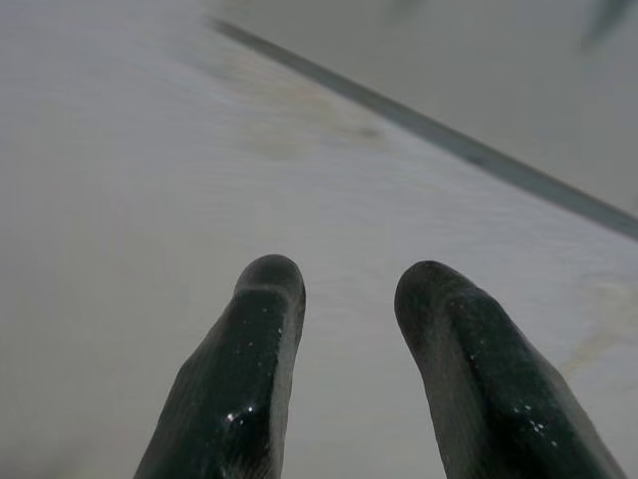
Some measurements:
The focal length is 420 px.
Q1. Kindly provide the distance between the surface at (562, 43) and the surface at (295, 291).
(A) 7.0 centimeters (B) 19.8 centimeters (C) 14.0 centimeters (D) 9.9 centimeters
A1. (B)

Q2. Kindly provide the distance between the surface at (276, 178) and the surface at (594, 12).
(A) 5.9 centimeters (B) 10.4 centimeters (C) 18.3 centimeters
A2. (C)

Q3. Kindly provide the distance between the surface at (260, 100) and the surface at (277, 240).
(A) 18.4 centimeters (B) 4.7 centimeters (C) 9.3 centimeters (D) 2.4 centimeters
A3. (C)

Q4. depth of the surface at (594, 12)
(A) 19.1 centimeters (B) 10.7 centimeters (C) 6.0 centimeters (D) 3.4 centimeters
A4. (A)

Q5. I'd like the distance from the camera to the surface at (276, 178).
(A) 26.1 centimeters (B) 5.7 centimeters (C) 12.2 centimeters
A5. (A)

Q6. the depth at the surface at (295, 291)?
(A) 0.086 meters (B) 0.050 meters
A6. (A)

